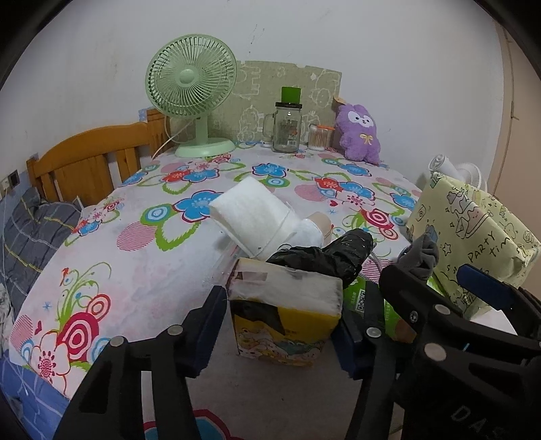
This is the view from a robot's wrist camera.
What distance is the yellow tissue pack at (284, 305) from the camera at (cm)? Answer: 8.0 cm
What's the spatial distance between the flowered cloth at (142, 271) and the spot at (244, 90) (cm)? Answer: 61.7 cm
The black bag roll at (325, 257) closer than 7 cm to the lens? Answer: No
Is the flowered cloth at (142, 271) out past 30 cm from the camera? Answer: No
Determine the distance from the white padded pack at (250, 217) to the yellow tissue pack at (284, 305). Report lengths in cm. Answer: 10.4 cm
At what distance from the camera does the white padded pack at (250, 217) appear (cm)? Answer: 17.2 cm
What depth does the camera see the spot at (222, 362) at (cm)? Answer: 12.0 cm
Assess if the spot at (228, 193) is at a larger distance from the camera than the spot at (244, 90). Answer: No
